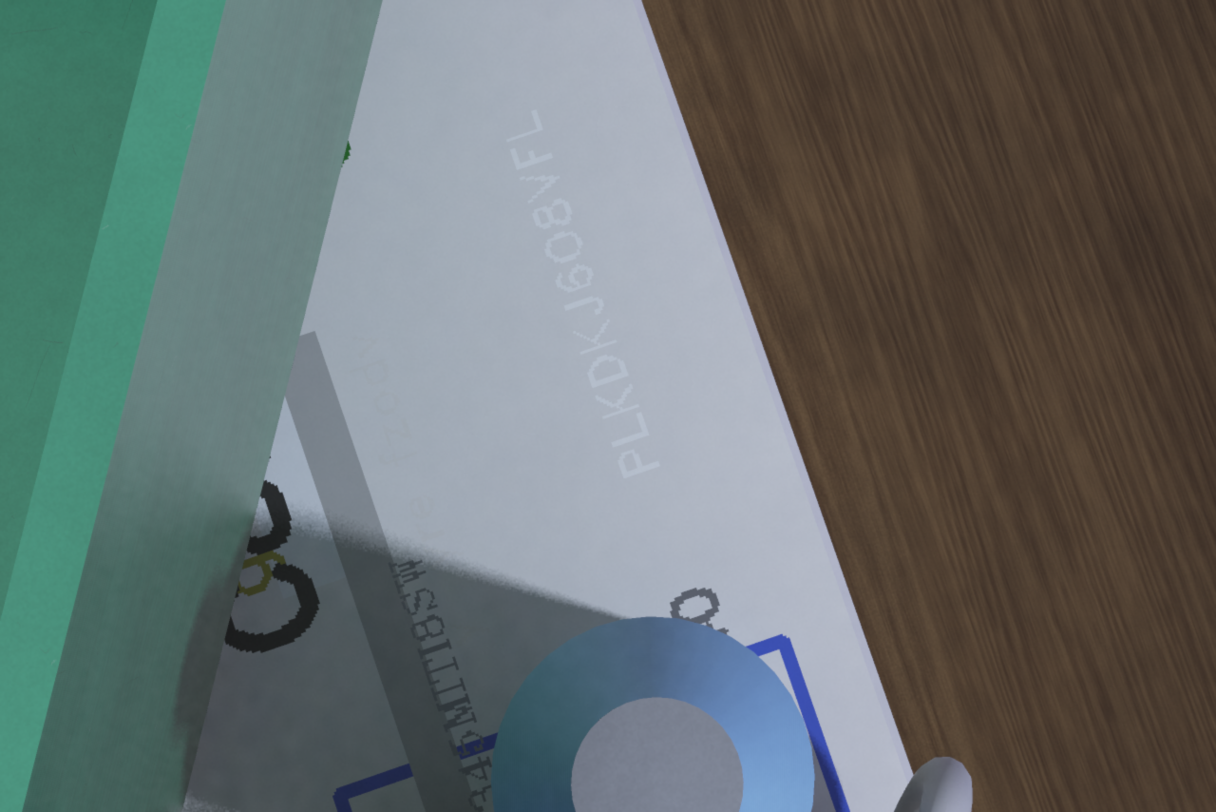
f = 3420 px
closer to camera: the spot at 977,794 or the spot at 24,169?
spot at 24,169
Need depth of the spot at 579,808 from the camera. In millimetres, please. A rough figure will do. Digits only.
594
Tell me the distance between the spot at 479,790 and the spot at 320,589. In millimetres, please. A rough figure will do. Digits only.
57
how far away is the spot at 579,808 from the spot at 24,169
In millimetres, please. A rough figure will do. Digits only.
244
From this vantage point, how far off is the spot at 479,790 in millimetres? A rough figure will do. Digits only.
755
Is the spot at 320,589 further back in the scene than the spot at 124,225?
Yes.
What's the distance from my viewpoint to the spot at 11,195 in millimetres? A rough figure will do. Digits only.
764
